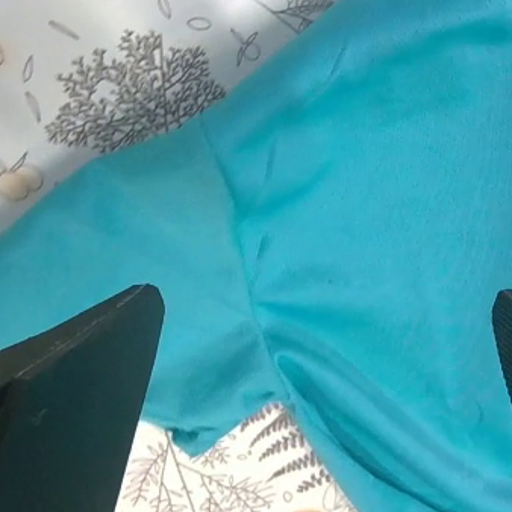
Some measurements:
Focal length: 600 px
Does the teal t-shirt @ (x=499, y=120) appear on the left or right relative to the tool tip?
right
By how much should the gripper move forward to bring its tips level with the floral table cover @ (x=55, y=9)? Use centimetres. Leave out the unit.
8.5
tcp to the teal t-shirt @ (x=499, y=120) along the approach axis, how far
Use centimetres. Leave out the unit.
11.7
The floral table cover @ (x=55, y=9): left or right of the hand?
left
